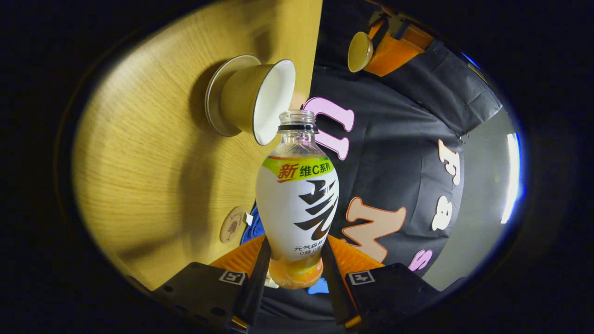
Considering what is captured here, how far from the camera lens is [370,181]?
632mm

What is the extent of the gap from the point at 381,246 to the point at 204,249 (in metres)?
0.722

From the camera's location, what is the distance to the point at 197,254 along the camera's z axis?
0.151 metres

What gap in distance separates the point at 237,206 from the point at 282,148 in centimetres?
20.9

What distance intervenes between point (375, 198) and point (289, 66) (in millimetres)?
676

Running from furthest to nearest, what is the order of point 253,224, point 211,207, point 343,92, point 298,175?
point 343,92
point 253,224
point 211,207
point 298,175

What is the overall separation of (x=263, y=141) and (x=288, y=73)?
0.086 m

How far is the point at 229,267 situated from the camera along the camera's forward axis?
7.1cm

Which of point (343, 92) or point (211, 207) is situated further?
point (343, 92)

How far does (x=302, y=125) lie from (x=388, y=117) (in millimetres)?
774

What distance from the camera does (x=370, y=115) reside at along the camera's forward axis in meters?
0.668

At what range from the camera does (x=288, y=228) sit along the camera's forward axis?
0.283ft

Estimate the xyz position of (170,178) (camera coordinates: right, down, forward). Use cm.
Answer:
(-11.0, 0.8, 9.3)

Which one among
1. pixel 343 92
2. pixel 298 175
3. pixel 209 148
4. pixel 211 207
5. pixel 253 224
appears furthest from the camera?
pixel 343 92

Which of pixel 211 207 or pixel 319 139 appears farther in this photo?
pixel 319 139

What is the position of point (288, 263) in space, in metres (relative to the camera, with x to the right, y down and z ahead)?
(-0.007, 0.083, 0.098)

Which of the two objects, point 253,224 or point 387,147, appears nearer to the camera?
point 253,224

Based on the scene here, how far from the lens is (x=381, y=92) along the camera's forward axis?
63.7 cm

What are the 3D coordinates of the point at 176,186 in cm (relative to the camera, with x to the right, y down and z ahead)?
(-11.1, 1.6, 10.3)

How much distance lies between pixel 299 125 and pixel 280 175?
0.124ft

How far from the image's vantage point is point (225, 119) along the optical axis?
4.47 inches

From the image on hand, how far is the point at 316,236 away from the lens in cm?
9.2

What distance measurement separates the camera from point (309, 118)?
9.2cm
